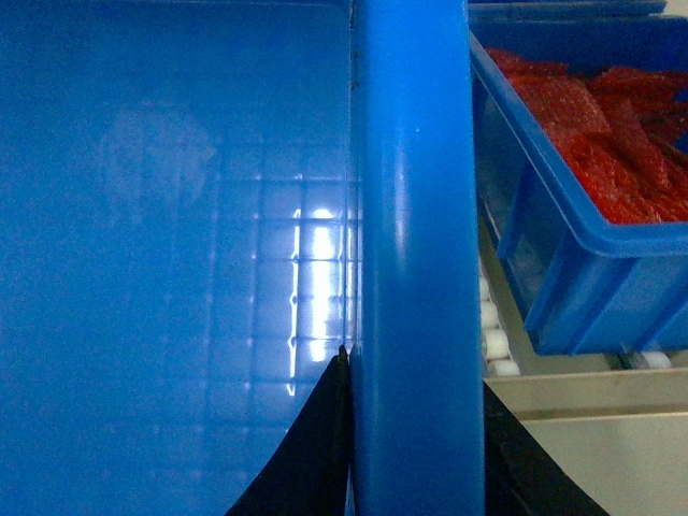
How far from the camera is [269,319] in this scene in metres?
0.215

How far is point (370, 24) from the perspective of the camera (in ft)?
0.228

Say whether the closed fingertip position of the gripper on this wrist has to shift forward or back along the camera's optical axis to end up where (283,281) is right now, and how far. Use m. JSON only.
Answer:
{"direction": "forward", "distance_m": 0.118}

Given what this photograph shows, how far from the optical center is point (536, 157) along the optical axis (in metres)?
0.330

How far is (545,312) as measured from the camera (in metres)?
0.377

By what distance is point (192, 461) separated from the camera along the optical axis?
0.195m

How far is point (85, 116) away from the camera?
0.760 feet

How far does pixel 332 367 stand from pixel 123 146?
0.201 metres

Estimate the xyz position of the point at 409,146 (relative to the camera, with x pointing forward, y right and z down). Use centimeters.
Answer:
(6.6, 0.9, -1.8)

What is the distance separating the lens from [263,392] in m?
0.207

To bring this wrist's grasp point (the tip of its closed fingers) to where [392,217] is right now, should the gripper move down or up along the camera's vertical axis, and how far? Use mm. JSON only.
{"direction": "up", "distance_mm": 30}

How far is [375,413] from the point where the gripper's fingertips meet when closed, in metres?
0.039

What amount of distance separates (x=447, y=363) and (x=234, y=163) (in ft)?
0.640

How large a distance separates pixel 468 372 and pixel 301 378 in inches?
6.18

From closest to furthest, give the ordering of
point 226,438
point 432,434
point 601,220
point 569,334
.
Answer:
point 432,434 → point 226,438 → point 601,220 → point 569,334

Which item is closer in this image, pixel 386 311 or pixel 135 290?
pixel 386 311

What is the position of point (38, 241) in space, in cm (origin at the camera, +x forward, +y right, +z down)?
(21.9, -16.0, -1.3)

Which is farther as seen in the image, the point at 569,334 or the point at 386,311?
the point at 569,334

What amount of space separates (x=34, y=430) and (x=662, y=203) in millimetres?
540

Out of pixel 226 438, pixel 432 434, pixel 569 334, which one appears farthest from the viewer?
pixel 569 334

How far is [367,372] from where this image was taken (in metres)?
0.064

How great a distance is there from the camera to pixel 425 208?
2.53 inches

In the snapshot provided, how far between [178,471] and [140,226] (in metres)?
0.121

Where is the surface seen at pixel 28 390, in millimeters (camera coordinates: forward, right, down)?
(206, -155, 60)

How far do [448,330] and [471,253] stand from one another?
1.2 cm

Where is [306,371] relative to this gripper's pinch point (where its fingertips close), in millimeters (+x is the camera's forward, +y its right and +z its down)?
(108, -31, 28)
